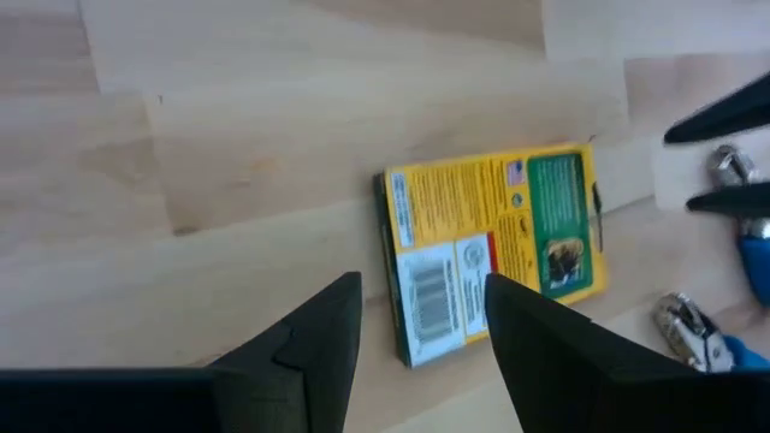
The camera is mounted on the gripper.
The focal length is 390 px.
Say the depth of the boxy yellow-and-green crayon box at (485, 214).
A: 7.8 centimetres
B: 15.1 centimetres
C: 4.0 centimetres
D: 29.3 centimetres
B
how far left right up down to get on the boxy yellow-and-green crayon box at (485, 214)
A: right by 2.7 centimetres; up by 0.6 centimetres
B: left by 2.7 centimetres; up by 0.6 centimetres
A
